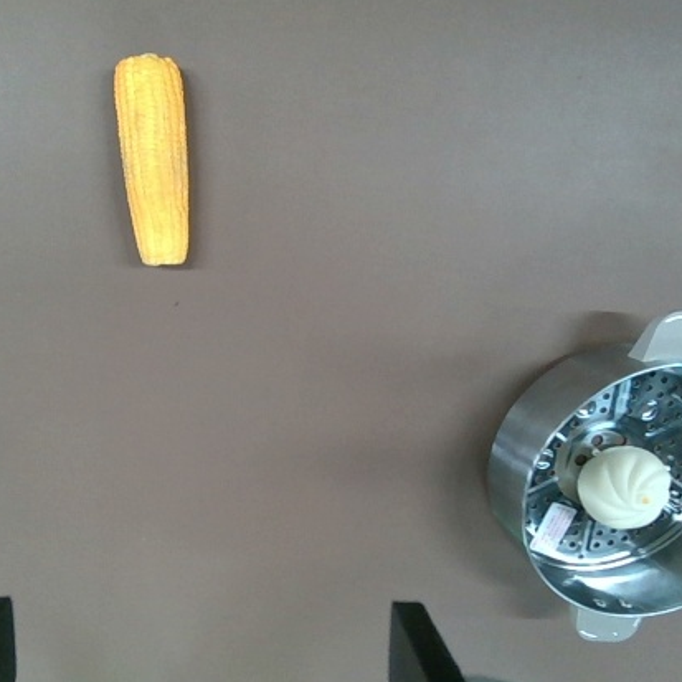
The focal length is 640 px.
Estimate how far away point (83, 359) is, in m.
0.566
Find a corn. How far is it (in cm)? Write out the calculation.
Location: (149, 83)
Endpoints: (145, 54), (164, 263)
Size in the image = √((164 − 145)² + (263 − 54)²) = 210 px
True size ≈ 15.2 cm
Distance from the camera = focal length × true size / size in the image = 640 × 15.2 / 210 = 46.3 cm
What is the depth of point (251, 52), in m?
0.499
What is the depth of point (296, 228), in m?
0.541
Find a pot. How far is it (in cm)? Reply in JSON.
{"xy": [663, 397], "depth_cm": 59.6}
